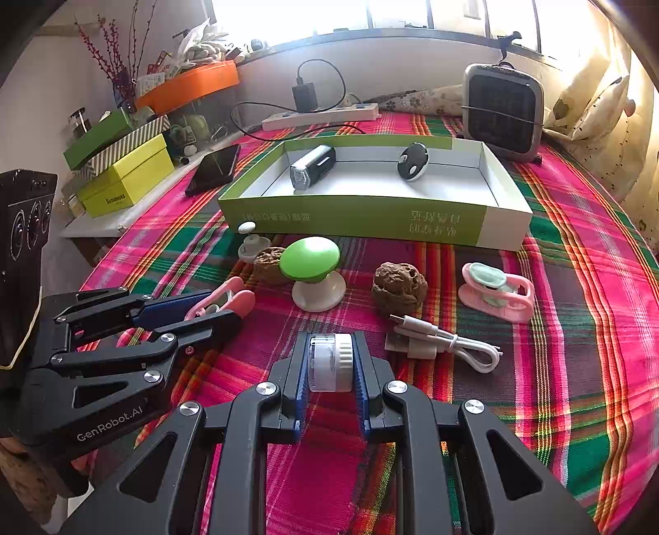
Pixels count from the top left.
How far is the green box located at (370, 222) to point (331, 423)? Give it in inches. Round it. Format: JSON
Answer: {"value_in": 5}
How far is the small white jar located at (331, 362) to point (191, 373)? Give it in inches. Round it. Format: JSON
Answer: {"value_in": 4}
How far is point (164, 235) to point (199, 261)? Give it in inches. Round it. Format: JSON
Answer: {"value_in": 4}
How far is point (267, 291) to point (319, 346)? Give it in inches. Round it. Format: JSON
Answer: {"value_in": 3}
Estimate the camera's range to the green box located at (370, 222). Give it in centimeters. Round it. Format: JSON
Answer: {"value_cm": 17}
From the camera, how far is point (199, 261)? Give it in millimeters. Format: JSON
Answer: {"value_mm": 202}
